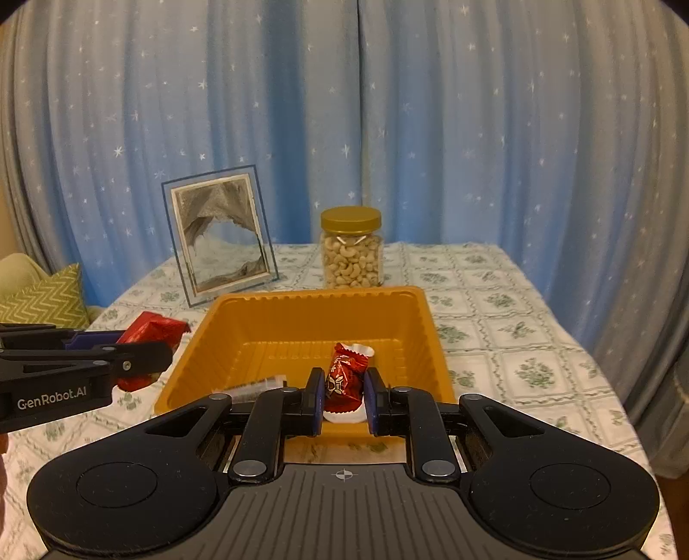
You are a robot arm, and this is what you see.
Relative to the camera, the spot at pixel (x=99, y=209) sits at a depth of 86.6 cm.
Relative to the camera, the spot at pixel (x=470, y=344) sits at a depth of 39.9 cm.
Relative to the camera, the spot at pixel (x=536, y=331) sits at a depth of 40.0 cm.
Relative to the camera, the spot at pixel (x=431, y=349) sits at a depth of 30.5 cm.
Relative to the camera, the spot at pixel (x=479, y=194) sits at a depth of 68.4 cm.
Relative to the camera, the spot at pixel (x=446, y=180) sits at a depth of 70.1 cm.
